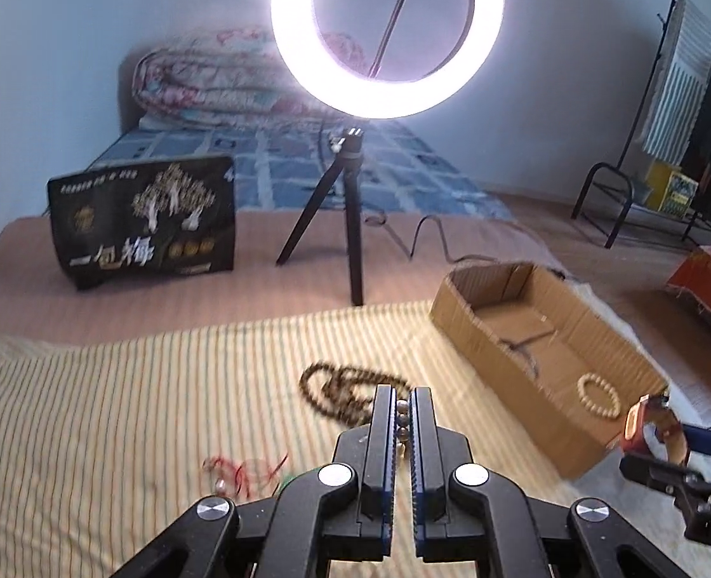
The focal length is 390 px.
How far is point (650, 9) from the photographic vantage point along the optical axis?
4.438 feet

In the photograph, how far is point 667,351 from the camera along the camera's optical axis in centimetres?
103.7

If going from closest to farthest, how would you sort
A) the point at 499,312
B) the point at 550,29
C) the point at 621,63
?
the point at 499,312, the point at 550,29, the point at 621,63

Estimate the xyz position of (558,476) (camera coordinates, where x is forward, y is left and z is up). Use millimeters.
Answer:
(296, -184, -174)

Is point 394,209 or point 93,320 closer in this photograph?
point 93,320

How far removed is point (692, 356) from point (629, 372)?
1138mm

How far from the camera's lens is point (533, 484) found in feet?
0.945

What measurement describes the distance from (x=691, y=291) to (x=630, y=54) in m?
1.433

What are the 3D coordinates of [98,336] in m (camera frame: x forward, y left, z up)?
(0.349, 0.275, -0.047)

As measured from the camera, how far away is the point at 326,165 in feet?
2.986

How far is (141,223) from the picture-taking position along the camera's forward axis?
1.292 ft

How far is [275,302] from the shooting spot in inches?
17.65

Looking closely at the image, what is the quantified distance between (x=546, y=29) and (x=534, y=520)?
213.1cm

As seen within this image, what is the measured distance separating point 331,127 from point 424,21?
78.2 centimetres

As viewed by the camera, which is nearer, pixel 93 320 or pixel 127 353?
pixel 127 353

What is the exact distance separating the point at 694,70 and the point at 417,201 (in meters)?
1.985

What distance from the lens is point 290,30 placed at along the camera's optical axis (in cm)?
28.7

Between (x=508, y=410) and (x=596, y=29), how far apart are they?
7.179 feet

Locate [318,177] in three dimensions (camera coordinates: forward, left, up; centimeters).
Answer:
(84.0, 8.5, 24.5)

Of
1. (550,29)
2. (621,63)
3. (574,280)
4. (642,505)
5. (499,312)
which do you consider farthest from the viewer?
(621,63)

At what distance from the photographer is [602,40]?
1498mm

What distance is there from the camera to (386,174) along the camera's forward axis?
918 millimetres

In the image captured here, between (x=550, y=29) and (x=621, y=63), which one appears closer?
(x=550, y=29)
